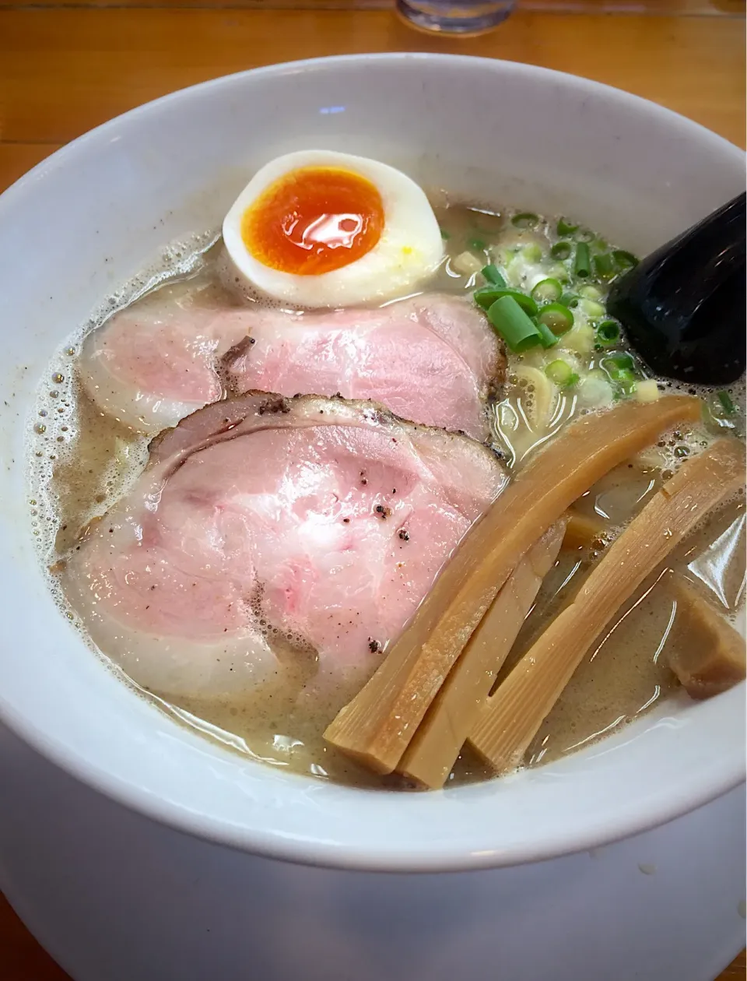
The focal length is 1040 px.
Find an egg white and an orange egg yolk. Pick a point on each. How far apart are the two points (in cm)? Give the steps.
Egg white: at (364, 274), depth ≈ 26.1 cm
Orange egg yolk: at (313, 221), depth ≈ 26.5 cm
Difference across the image ≈ 1.9 cm
Depth difference = 26.5 - 26.1 = 0.4 cm
Total distance = sqrt(difference across the image^2 + depth difference^2) = sqrt(1.9^2 + 0.4^2) = 1.9 cm
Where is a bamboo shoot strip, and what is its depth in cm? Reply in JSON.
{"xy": [489, 572], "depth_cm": 20.5}
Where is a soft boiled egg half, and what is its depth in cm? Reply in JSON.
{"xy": [332, 230], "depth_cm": 26.5}
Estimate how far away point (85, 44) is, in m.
0.340
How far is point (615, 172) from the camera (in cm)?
26.3
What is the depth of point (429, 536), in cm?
22.0
